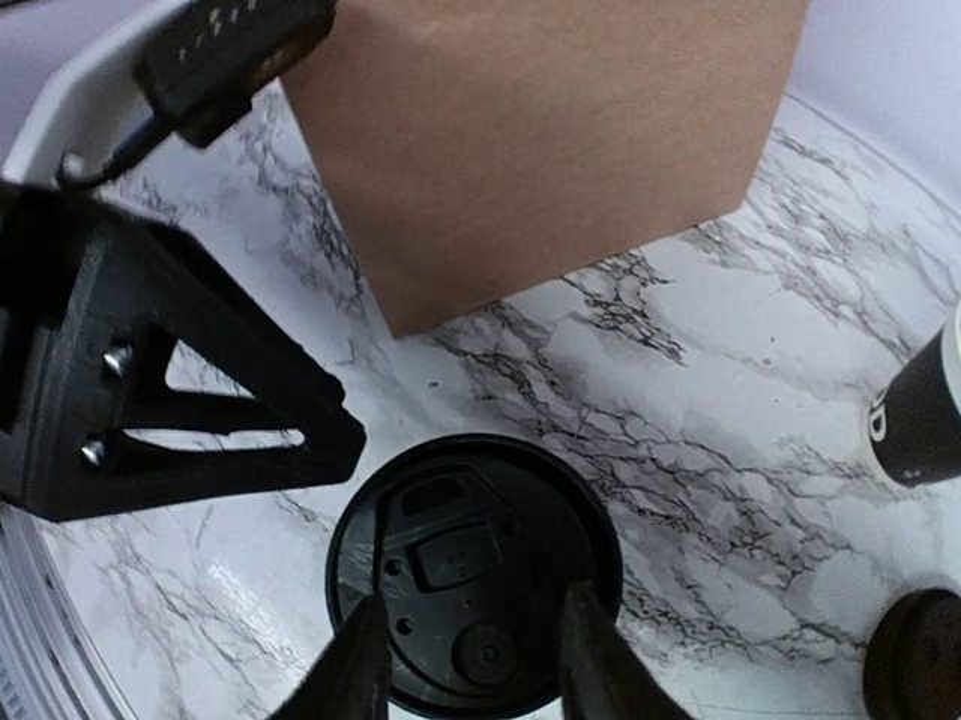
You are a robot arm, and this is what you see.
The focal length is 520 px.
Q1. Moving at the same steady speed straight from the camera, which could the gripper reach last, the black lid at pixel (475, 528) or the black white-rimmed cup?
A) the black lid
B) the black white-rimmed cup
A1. B

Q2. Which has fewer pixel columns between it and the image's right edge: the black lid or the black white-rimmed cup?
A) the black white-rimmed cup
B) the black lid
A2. A

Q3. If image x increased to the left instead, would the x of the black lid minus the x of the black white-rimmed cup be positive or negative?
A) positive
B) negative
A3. A

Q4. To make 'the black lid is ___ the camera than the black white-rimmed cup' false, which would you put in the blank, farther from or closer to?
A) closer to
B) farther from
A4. B

